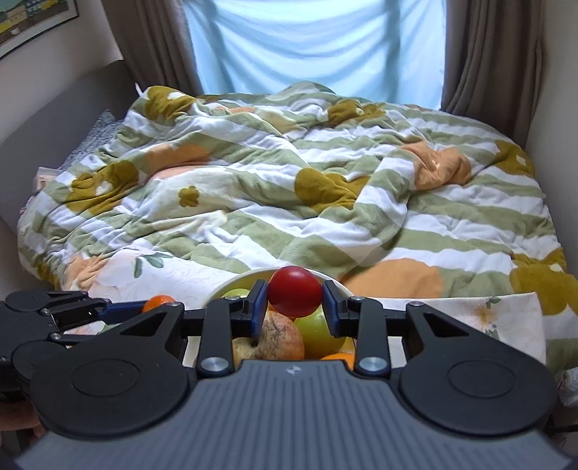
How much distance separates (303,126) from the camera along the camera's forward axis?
2.958ft

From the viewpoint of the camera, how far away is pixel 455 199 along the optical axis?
61.7 cm

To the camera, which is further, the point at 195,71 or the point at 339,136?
the point at 195,71

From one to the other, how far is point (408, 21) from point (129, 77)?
4.944ft

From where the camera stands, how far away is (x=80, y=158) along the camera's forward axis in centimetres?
87.3

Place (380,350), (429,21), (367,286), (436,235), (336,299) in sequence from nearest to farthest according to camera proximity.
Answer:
(380,350)
(336,299)
(367,286)
(436,235)
(429,21)

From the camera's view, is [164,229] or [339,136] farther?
[339,136]

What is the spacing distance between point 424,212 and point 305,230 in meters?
0.30

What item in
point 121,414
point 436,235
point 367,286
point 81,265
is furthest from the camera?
point 81,265

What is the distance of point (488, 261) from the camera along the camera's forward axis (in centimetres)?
42.3

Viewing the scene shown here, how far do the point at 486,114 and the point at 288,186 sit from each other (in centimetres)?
99.6

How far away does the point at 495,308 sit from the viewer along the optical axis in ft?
0.80

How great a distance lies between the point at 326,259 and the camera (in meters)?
0.48

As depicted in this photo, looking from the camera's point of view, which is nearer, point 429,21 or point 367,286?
point 367,286

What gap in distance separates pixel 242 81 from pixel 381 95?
2.442 feet

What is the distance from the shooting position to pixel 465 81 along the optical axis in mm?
845

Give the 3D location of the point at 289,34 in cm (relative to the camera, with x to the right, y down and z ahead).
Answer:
(-1.6, -90.6, 107.5)

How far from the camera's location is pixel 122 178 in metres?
0.81

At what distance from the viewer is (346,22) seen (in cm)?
96.3

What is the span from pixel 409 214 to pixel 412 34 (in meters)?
0.93

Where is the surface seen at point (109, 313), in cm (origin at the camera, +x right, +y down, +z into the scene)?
(-16.0, 8.0, 18.6)

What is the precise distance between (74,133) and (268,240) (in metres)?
1.15

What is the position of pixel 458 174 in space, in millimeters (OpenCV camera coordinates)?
(463, -134, 643)
